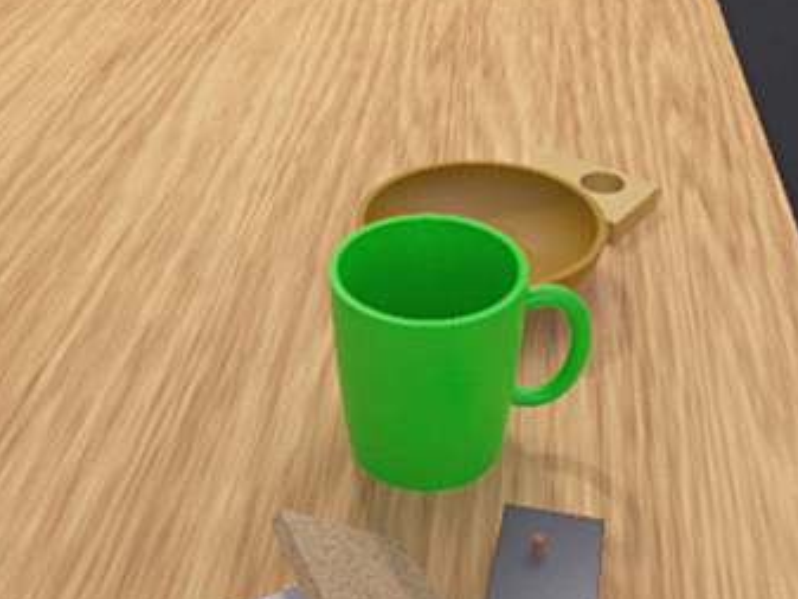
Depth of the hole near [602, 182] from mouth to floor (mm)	12 mm
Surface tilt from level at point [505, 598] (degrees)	0°
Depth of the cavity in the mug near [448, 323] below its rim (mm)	98 mm
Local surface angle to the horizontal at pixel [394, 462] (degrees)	84°
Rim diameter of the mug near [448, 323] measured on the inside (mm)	81 mm
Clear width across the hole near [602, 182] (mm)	30 mm
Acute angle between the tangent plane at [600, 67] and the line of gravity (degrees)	90°
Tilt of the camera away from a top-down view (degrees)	54°
